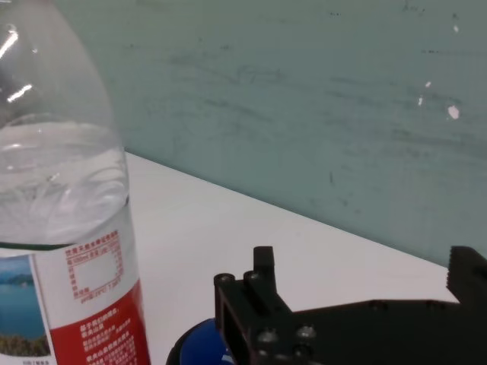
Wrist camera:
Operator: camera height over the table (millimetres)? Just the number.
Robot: 197
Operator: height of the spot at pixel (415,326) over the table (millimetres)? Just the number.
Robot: 124
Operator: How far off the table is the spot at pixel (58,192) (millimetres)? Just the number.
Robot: 142
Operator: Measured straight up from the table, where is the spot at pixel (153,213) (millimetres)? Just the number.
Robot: 0
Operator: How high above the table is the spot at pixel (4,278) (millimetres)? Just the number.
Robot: 115
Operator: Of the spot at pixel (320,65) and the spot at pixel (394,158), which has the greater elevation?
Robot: spot at pixel (320,65)
